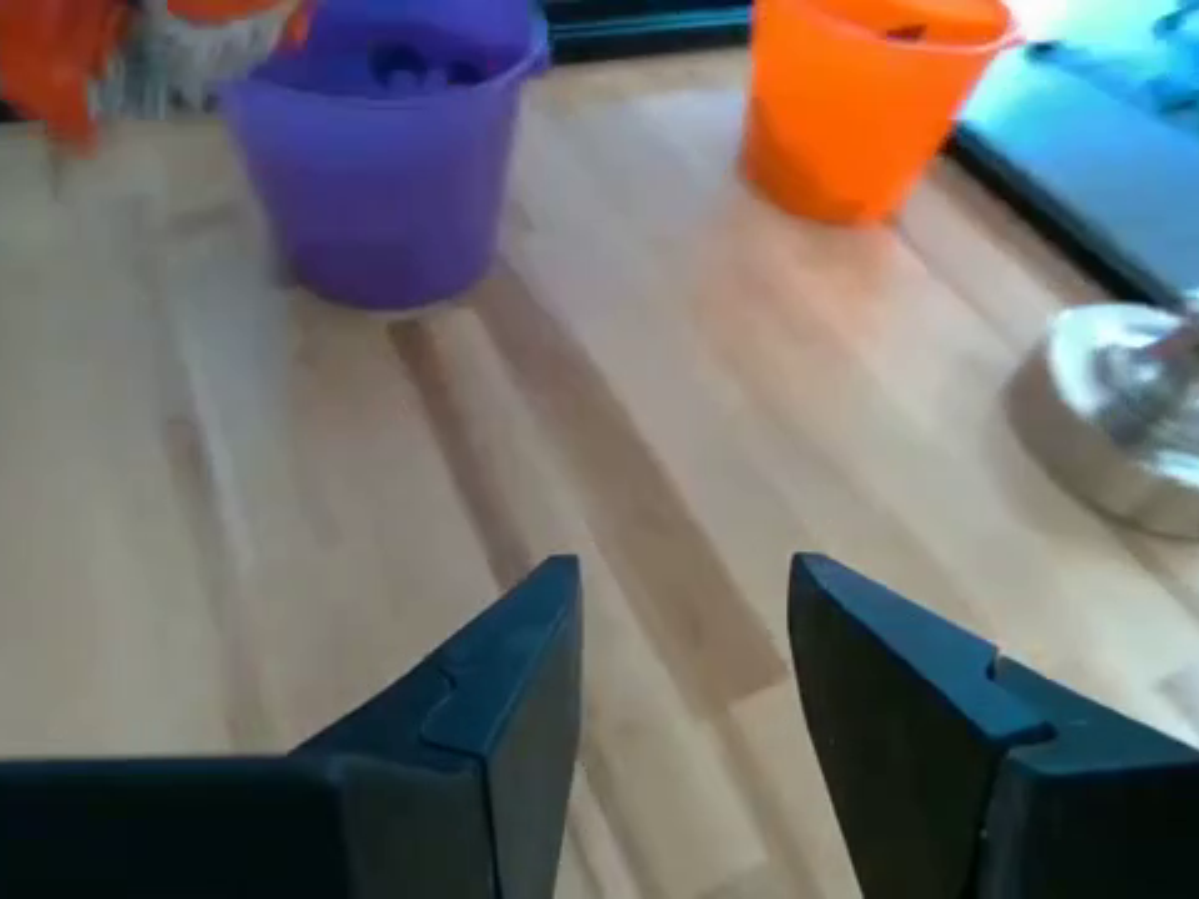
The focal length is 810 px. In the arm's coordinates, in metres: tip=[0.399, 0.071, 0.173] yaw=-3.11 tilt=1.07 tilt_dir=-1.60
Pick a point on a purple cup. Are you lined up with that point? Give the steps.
Purple cup: pixel (395, 138)
Going straight down, the gripper lands at: (601, 894)
Offset right in the image: about -0.094 m
Offset up in the image: about 0.246 m
Image right, in the arm's axes = (cos(yaw), sin(yaw)) = (cos(-3.11), sin(-3.11)) = (-1.000, -0.032)
Image up, in the arm's axes = (-sin(yaw), cos(yaw)) = (0.032, -1.000)
Move = offset right * image right + offset up * image up = -0.094 * (-1.000, -0.032) + 0.246 * (0.032, -1.000) = (0.102, -0.243) m
Goal = tip + move = (0.399, 0.071) + (0.102, -0.243) = (0.501, -0.172) m
Distance to move = sqrt(0.102^2 + (-0.243)^2) = 0.264 m
Lined up (within 0.02 m)? 0.264 >= 0.02, so no
